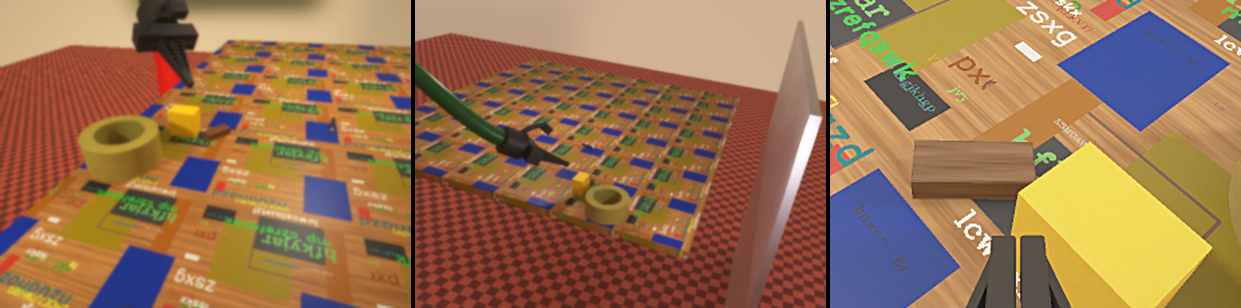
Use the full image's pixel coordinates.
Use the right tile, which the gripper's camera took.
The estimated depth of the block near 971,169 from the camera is 200 mm.
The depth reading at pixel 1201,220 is 215 mm.
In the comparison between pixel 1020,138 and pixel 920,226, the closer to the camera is pixel 920,226.
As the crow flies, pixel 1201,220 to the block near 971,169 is 94 mm.
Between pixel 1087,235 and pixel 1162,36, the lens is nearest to pixel 1087,235.
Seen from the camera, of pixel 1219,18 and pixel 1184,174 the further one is pixel 1219,18.
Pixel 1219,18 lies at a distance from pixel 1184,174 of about 119 mm.
